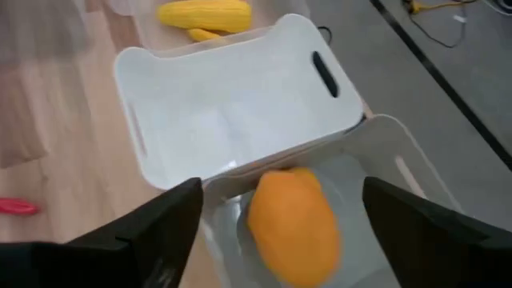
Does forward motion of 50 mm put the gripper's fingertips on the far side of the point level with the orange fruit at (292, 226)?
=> No.
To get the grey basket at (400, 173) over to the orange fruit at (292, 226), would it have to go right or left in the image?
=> left
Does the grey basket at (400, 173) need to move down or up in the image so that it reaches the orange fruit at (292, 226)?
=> down
